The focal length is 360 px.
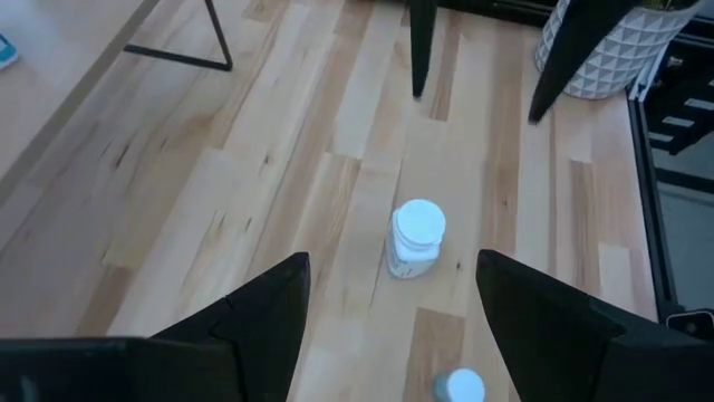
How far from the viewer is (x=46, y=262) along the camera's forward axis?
339 millimetres

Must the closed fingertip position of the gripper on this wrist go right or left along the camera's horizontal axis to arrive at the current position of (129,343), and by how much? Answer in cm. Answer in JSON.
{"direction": "left", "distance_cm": 3.3}

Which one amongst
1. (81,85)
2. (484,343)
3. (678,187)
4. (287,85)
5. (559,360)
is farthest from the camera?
(678,187)

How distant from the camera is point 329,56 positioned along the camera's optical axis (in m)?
0.485

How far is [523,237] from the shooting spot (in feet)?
1.252

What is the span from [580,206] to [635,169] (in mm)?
100

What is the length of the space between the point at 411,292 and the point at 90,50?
0.328 m

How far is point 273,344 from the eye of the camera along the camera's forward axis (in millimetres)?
75

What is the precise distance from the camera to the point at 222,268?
1.139ft

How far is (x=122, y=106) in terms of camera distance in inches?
16.77

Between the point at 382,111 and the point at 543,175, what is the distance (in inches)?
8.11

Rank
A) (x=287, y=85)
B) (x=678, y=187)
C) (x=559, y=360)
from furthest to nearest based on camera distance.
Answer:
1. (x=678, y=187)
2. (x=287, y=85)
3. (x=559, y=360)

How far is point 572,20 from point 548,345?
0.548ft

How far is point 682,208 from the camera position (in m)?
1.325

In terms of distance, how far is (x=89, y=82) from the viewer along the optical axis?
0.258 m

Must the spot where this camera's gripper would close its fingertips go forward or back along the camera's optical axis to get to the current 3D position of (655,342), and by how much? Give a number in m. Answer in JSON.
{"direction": "back", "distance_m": 0.054}

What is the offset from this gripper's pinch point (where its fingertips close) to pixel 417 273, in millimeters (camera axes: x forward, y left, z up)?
(233, -44, -45)

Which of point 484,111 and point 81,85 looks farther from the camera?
point 484,111

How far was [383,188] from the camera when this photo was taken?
0.398 m

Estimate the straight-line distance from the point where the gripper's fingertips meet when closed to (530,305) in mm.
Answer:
41

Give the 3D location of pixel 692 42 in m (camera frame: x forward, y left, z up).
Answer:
(0.515, -0.477, 0.234)

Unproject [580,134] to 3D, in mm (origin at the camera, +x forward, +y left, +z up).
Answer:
(451, -277, 89)

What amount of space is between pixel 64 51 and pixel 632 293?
1.769 feet

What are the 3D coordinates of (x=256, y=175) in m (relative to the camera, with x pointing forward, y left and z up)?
(0.395, 0.114, 0.032)

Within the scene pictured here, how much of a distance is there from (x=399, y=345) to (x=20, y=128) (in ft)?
1.060

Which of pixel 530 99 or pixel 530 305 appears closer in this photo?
pixel 530 305

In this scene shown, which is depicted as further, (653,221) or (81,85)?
(653,221)
